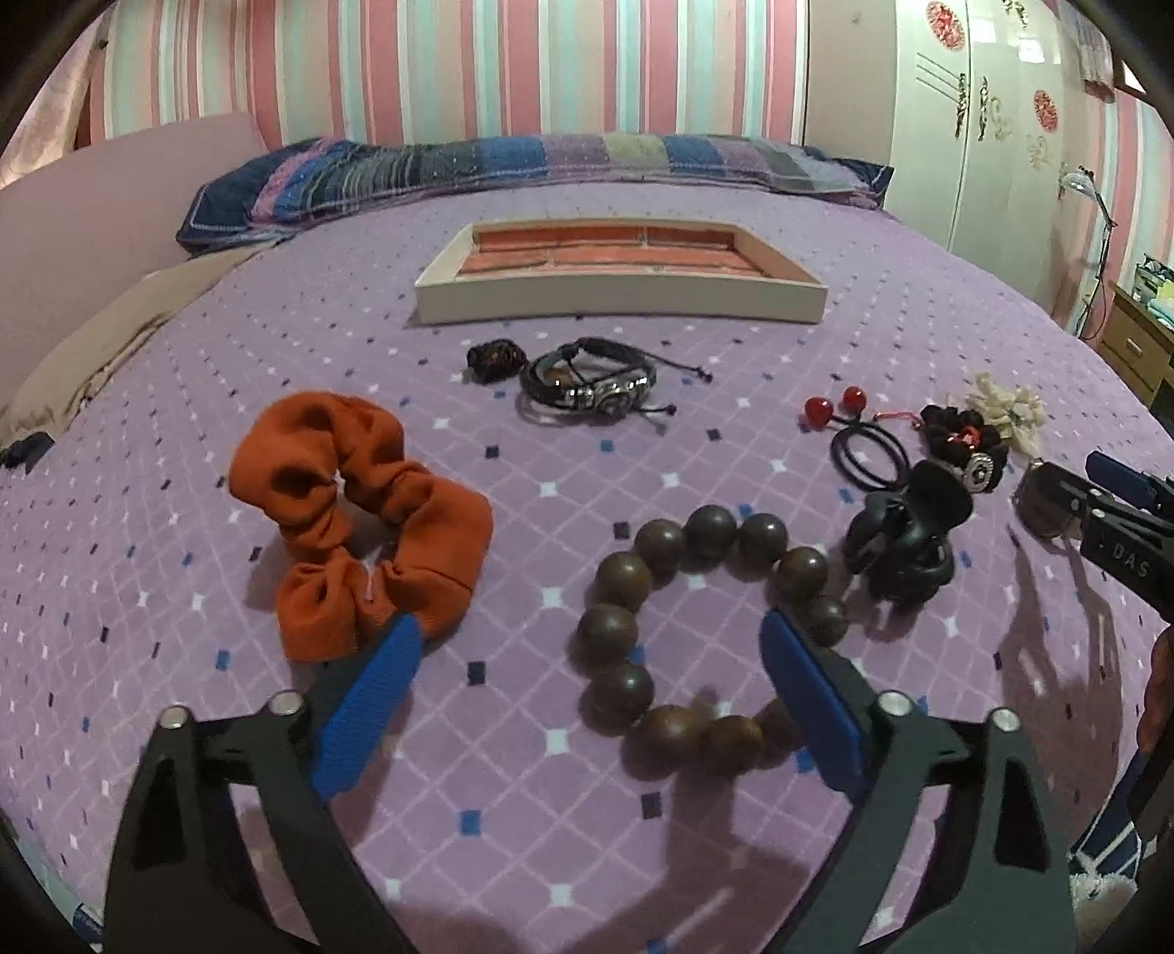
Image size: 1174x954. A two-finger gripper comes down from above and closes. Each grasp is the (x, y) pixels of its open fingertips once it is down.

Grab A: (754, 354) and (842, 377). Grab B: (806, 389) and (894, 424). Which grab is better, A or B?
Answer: B

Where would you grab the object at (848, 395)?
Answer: [[821, 399], [879, 410]]

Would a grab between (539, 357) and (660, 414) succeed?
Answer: Yes

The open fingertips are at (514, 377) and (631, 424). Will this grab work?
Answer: Yes

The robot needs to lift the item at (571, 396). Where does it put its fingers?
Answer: [[506, 384], [673, 385]]

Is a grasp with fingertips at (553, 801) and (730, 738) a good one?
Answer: No

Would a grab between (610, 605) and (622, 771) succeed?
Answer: No

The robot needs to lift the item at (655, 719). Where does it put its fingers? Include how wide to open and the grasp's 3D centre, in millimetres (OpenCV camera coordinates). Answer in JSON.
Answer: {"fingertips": [[639, 793], [701, 677]], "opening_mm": 42, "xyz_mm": [26, 76, 119]}

